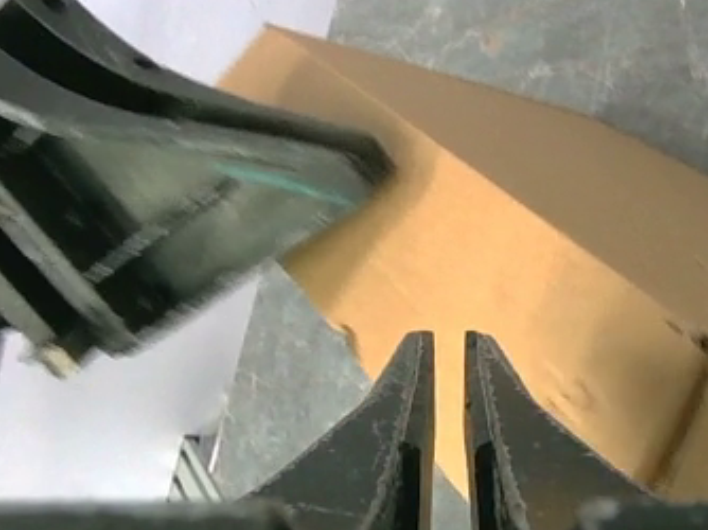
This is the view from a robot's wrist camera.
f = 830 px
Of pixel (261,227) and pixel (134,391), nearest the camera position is pixel (261,227).
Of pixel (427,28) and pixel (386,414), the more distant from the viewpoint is pixel (427,28).
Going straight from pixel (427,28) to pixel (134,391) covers 476 millimeters.
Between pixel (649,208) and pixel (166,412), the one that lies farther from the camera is pixel (166,412).
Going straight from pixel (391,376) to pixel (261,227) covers 112 millimeters.
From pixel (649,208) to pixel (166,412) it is 718 millimeters.
